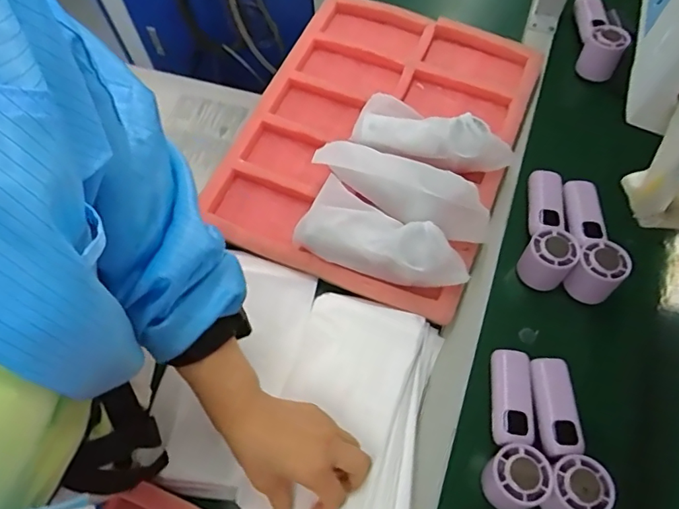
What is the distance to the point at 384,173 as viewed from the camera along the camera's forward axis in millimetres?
550

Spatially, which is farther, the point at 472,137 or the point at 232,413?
the point at 472,137

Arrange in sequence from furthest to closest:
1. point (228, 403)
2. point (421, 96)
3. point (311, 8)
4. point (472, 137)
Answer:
point (311, 8)
point (421, 96)
point (472, 137)
point (228, 403)

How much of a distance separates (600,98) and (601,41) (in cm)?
7.5

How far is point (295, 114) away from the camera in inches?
26.27

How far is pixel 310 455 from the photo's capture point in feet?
1.374

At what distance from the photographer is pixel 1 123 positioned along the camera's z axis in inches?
6.75

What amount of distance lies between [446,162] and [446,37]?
245 millimetres

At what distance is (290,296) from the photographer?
547 millimetres

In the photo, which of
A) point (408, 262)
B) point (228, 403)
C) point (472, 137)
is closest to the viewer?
point (228, 403)

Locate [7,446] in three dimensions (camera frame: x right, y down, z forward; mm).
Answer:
(-154, 89, 229)

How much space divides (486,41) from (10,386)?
2.309 feet

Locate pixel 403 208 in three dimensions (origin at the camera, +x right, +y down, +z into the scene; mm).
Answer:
(74, -53, 568)

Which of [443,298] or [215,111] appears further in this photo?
[215,111]

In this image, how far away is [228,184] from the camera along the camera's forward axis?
0.621 m

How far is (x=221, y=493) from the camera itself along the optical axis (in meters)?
0.481

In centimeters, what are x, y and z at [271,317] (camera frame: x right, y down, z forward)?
(-7.4, 6.9, 53.5)

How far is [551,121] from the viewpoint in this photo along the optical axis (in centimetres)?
72.6

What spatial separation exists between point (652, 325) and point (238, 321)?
0.486 m

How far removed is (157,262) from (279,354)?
21.0 cm

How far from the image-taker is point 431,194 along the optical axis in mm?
540

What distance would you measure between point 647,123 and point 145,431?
1.304ft

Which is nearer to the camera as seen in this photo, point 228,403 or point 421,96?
point 228,403
